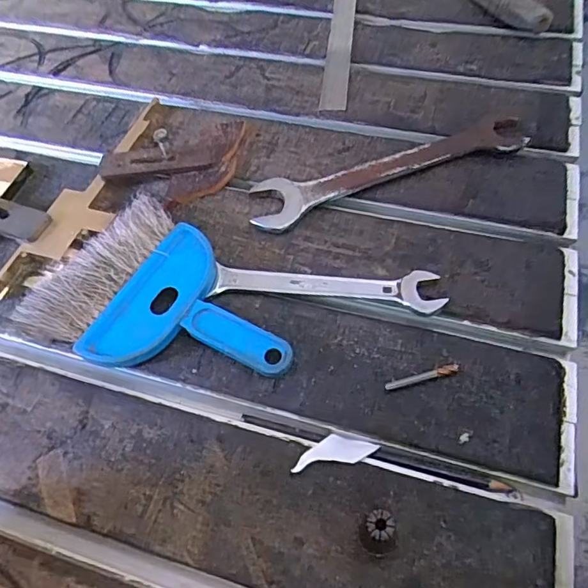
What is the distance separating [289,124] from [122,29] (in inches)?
10.90

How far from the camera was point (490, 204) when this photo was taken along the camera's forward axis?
420 millimetres

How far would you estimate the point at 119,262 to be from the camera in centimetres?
37.8

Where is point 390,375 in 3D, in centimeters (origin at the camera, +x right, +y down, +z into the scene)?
(6.3, 5.3, 33.4)

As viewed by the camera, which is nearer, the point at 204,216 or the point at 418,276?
the point at 418,276

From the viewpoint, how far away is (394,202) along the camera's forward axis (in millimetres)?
430

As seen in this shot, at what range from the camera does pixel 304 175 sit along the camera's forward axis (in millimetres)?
453

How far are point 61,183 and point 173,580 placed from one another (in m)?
0.352

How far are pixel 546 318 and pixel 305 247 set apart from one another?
180 millimetres

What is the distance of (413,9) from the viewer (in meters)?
0.611

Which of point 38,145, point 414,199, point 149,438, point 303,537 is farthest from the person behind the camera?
point 38,145

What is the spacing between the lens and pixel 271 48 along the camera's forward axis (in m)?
0.573

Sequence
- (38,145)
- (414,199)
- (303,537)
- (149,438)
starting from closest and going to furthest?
(303,537)
(149,438)
(414,199)
(38,145)

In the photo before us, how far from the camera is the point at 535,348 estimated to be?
0.361 m

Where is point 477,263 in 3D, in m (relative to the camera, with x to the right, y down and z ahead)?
(0.137, -0.023, 0.382)

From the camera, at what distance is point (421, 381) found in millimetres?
326

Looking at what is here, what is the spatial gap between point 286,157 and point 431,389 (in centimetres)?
25.2

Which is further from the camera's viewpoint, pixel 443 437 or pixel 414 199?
pixel 414 199

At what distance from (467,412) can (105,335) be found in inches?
9.66

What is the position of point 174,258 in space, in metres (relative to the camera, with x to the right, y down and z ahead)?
(-0.090, -0.027, 0.383)

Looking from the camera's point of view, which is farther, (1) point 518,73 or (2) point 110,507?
(1) point 518,73

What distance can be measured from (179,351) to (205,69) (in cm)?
34.8

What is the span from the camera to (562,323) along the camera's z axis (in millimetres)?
353
